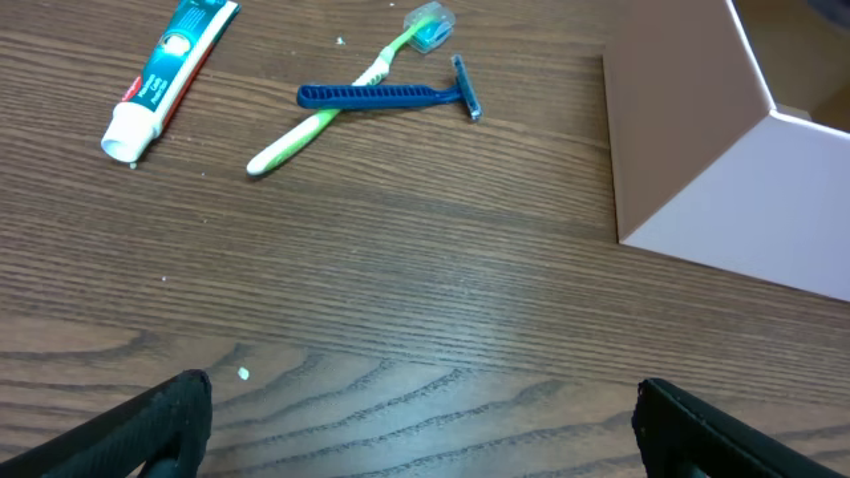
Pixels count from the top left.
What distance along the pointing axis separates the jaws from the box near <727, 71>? Approximately 13.5 centimeters.
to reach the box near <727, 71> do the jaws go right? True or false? true
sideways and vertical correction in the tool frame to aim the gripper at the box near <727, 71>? Right by 13.5 centimeters / up by 5.6 centimeters.
